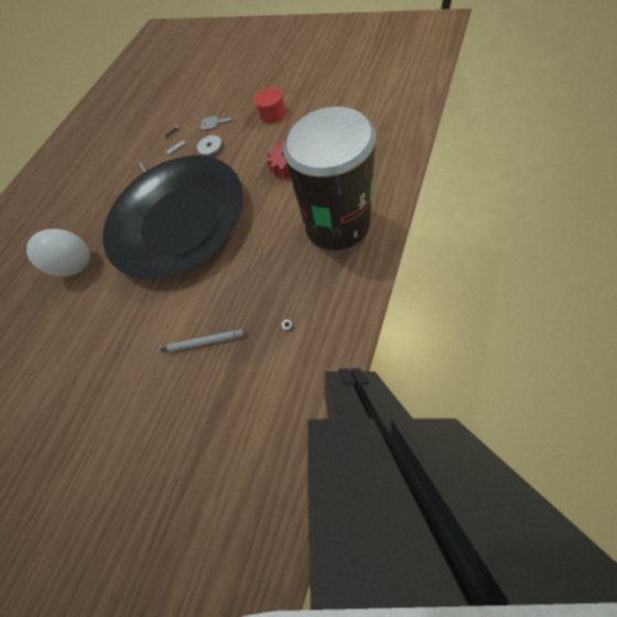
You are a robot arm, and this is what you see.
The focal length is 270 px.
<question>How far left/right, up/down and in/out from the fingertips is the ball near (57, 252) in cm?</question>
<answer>left: 30.8, up: 9.2, forward: 16.9</answer>
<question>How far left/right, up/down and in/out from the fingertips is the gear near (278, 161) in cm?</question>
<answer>left: 5.8, up: 21.0, forward: 20.6</answer>
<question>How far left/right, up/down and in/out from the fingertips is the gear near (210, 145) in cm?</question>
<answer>left: 15.9, up: 25.3, forward: 26.1</answer>
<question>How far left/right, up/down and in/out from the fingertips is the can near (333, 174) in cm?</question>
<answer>left: 0.4, up: 13.9, forward: 5.8</answer>
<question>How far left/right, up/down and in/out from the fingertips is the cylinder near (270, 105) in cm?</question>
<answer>left: 7.1, up: 30.2, forward: 24.9</answer>
